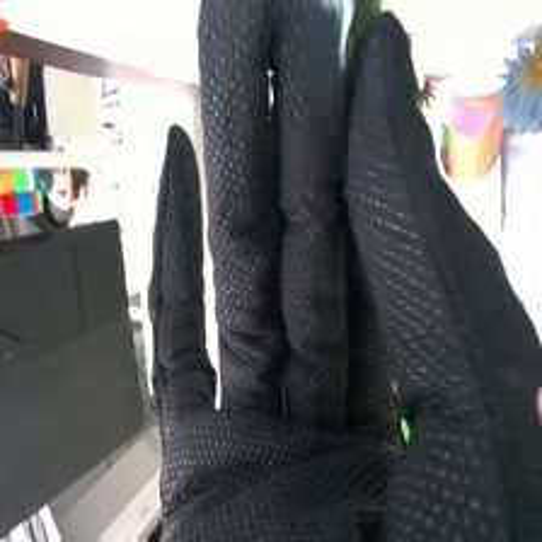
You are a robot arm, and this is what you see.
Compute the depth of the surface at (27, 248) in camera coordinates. ~598 mm.
